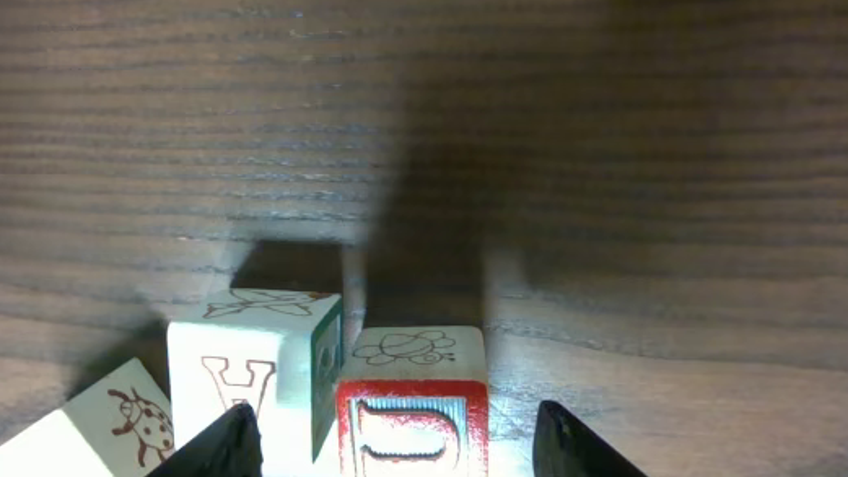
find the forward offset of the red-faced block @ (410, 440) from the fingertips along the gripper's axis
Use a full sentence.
The along-axis distance from the fingertips to the red-faced block @ (410, 440) works out to 0.3 in.
